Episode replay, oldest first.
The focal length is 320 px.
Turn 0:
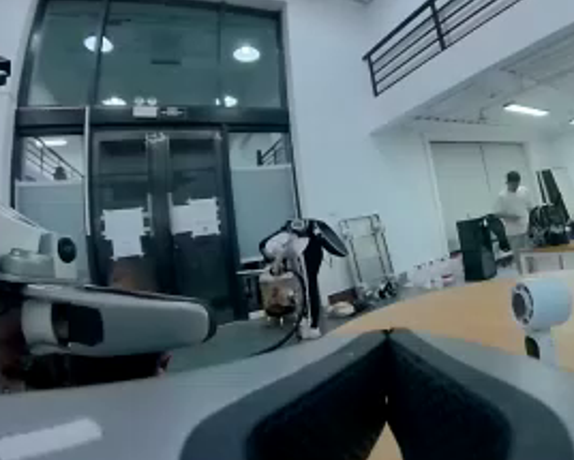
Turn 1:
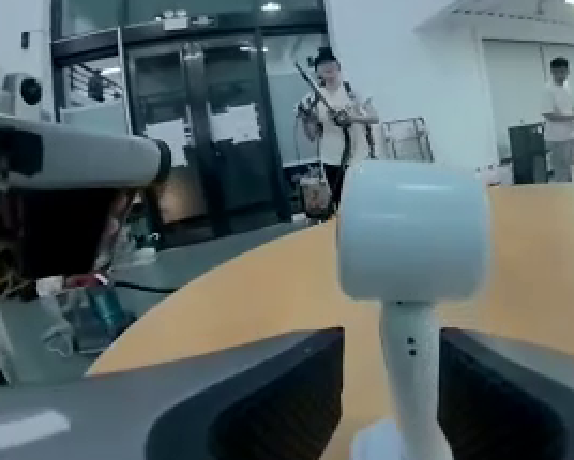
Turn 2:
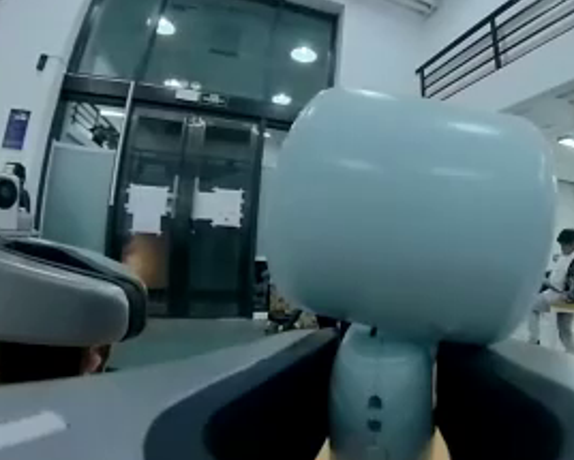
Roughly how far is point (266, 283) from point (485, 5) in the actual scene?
Approximately 13.1 ft.
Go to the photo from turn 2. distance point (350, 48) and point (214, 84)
Approximately 5.5 ft.
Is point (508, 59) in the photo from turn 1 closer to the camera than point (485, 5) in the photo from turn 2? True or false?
False.
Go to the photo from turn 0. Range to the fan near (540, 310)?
Approximately 0.8 ft.
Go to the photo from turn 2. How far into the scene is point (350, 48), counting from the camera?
Approximately 11.6 ft.
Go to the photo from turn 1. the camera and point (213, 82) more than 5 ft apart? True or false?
True.
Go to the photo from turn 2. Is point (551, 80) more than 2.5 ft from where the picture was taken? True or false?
True.
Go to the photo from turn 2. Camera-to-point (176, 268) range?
Approximately 11.7 ft.
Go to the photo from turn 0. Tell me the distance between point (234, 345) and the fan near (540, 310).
Approximately 10.0 ft.
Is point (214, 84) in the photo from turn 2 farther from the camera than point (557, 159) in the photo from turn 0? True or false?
False.
